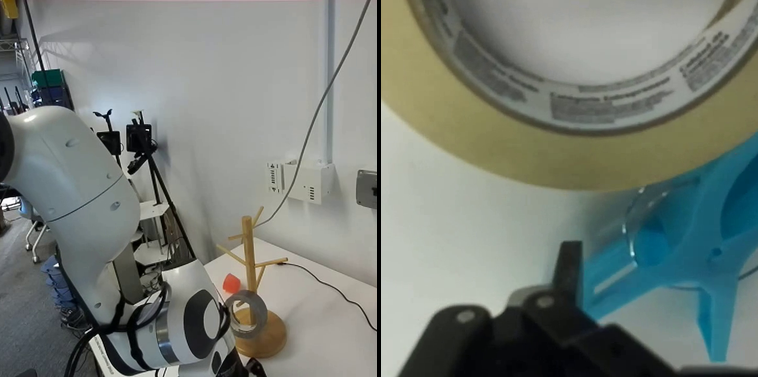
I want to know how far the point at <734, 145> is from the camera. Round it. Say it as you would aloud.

five inches

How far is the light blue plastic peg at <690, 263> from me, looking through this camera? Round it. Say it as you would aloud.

six inches

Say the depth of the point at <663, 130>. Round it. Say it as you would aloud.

five inches

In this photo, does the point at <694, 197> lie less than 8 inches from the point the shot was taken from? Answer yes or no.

yes

